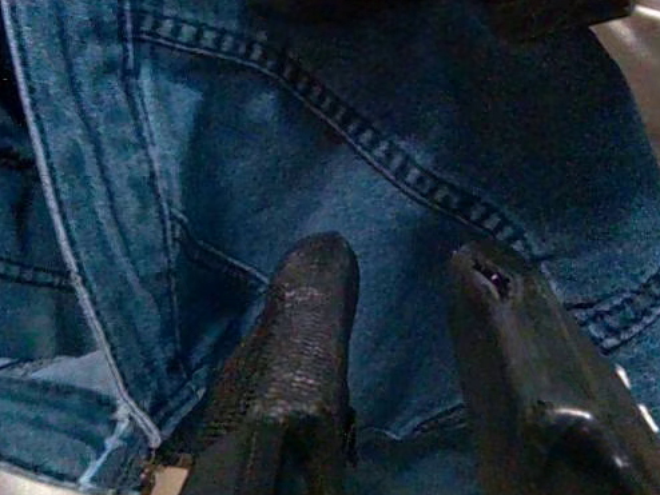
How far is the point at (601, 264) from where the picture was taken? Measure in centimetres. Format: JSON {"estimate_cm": 13.8}
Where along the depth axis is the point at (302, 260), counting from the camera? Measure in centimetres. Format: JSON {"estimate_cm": 8.5}
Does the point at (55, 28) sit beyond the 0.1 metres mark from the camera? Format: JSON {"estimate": true}
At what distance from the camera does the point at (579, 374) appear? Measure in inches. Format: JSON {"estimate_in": 2.5}
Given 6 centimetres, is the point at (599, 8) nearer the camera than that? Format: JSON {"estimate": false}
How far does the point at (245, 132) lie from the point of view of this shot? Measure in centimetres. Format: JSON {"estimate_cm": 16.5}
